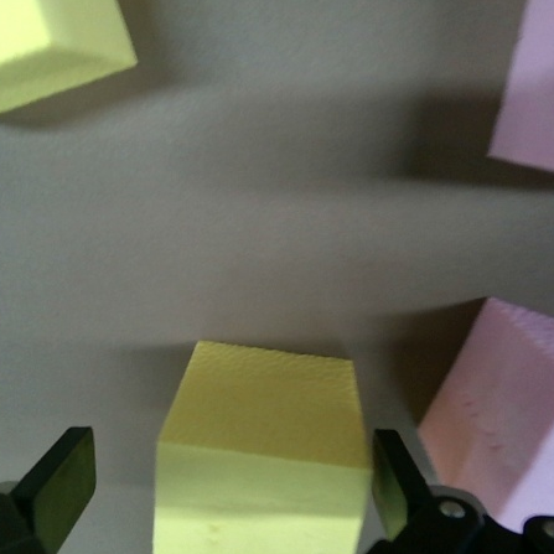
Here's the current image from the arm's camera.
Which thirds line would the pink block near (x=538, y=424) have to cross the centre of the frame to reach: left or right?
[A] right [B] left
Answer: B
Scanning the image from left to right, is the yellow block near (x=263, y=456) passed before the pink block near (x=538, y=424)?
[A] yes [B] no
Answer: A
